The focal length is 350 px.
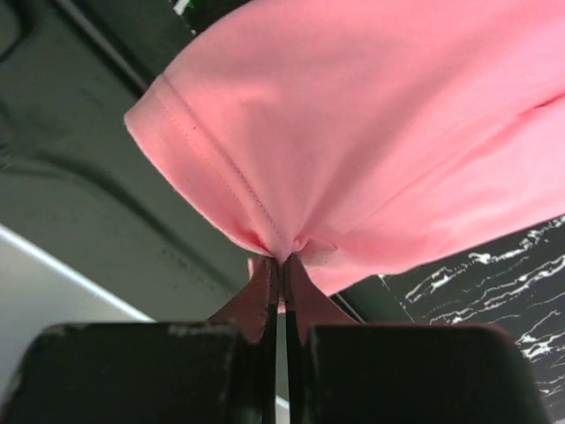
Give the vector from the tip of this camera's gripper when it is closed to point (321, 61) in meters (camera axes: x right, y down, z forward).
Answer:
(0.018, -0.091, 0.012)

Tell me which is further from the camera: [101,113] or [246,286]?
[101,113]

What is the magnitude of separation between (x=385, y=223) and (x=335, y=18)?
116 millimetres

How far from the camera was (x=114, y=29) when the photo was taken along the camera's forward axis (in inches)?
6.27

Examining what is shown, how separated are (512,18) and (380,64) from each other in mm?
66

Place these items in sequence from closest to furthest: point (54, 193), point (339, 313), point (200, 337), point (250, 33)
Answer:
point (200, 337) < point (339, 313) < point (250, 33) < point (54, 193)

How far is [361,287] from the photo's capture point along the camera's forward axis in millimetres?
287

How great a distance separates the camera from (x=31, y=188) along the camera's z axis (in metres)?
0.194

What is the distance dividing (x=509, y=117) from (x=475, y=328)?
20.4 centimetres

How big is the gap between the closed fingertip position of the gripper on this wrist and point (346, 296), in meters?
0.160

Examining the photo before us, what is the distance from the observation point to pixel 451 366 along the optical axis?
32 millimetres

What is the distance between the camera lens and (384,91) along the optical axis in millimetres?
172

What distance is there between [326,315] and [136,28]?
157 mm

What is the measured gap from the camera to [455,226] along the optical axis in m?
0.233

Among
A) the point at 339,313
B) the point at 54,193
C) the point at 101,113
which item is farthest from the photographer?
the point at 54,193

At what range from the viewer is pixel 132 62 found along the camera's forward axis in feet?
0.552

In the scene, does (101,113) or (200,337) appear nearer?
(200,337)

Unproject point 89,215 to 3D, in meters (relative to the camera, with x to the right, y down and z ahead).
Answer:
(-0.120, 0.000, 0.210)

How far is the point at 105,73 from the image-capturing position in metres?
0.168

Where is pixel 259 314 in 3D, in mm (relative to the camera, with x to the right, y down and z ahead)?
(-6, 24, 83)

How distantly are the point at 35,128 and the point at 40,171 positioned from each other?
2.5 centimetres

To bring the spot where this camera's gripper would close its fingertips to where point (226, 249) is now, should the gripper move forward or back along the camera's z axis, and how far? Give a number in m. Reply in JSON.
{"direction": "forward", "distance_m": 0.090}

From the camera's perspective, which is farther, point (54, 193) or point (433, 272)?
point (433, 272)

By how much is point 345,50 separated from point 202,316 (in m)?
0.215

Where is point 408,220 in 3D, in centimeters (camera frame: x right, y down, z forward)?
(7.6, 0.3, 21.6)

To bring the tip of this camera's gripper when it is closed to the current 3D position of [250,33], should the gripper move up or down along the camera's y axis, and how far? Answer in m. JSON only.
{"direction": "up", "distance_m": 0.099}

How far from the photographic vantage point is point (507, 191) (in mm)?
222
